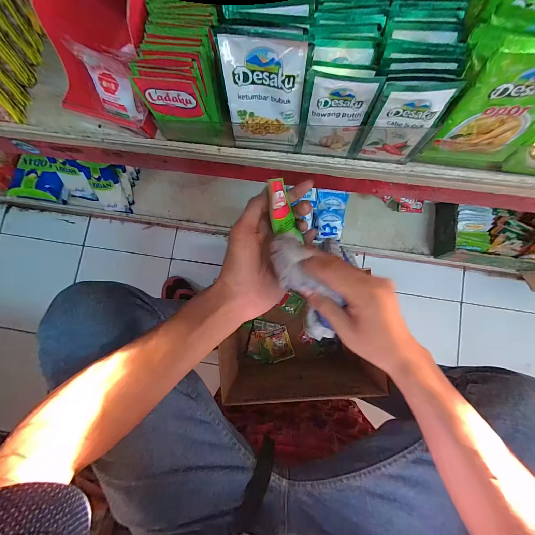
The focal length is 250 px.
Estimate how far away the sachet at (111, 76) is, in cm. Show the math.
Endpoints: (65, 38), (141, 125)
Real size: about 13.8 cm
Apparent size = sqrt((141 - 65)^2 + (125 - 38)^2) = 116 px
Distance from the camera = focal length * real size / apparent size = 250 * 13.8 / 116 = 29.7 cm
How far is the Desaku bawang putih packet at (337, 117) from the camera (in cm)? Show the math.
Endpoints: (346, 75), (335, 156)
Real size: about 8.5 cm
Apparent size = sqrt((346 - 335)^2 + (156 - 75)^2) = 82 px
Distance from the camera = focal length * real size / apparent size = 250 * 8.5 / 82 = 25.9 cm
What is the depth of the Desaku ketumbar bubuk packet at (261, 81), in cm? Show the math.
Endpoints: (261, 27), (261, 149)
Real size: about 12.4 cm
Apparent size = 149 - 27 = 122 px
Distance from the camera = focal length * real size / apparent size = 250 * 12.4 / 122 = 25.4 cm
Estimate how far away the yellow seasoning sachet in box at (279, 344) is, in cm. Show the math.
Endpoints: (272, 329), (282, 361)
Real size: about 9.9 cm
Apparent size = sqrt((282 - 272)^2 + (361 - 329)^2) = 34 px
Distance from the camera = focal length * real size / apparent size = 250 * 9.9 / 34 = 72.8 cm
